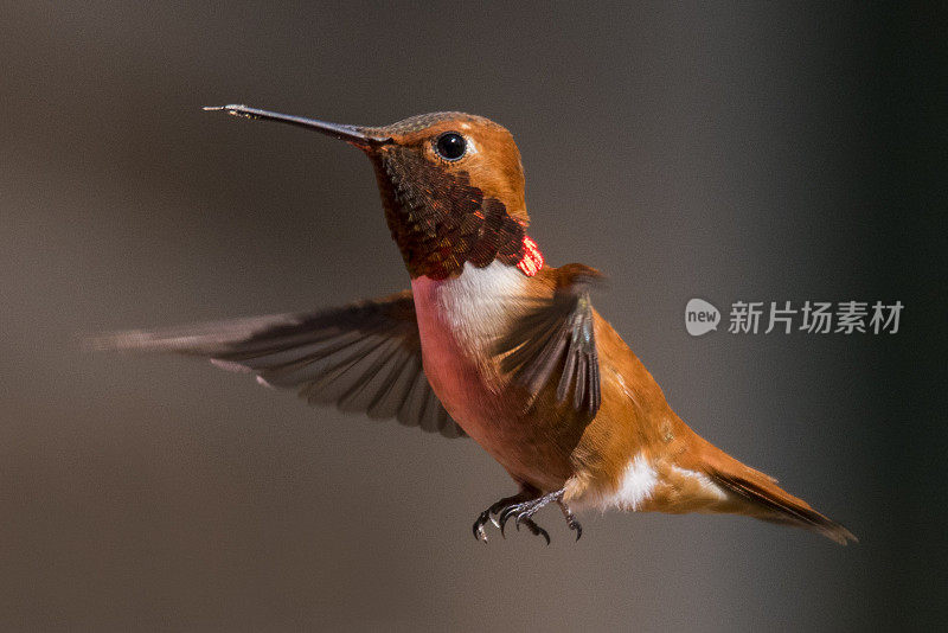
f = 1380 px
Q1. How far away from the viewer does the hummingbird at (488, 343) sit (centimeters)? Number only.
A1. 12.9

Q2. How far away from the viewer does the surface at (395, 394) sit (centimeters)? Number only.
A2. 15.7

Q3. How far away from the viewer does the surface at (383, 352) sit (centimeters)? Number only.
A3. 15.5

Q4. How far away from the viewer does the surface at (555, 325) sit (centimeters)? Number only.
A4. 12.3

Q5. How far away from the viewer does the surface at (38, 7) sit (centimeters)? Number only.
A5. 19.1

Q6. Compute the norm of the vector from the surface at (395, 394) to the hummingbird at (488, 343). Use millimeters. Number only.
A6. 30

